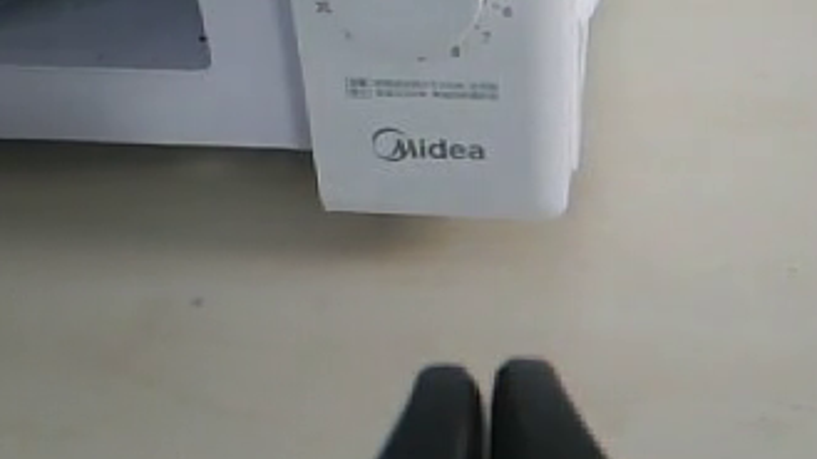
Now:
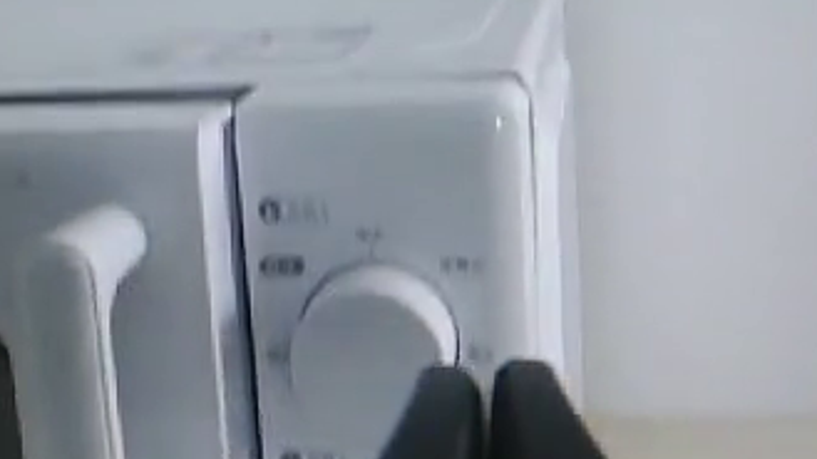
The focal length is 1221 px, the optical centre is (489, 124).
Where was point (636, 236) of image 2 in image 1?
out of view
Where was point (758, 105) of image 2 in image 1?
out of view
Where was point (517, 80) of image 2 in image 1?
out of view
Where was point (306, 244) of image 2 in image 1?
out of view
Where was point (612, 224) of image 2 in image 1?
out of view
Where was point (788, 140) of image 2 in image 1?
out of view
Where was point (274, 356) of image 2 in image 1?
out of view
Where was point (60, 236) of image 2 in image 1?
out of view
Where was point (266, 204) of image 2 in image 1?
out of view
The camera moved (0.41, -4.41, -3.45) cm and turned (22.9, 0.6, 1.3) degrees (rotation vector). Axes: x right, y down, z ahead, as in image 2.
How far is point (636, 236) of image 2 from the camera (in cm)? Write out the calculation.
Match in image 1: out of view, so can't triangulate
Estimated depth ~ 66.1 cm
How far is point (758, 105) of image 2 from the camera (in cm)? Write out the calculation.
Match in image 1: out of view, so can't triangulate
Estimated depth ~ 63.4 cm
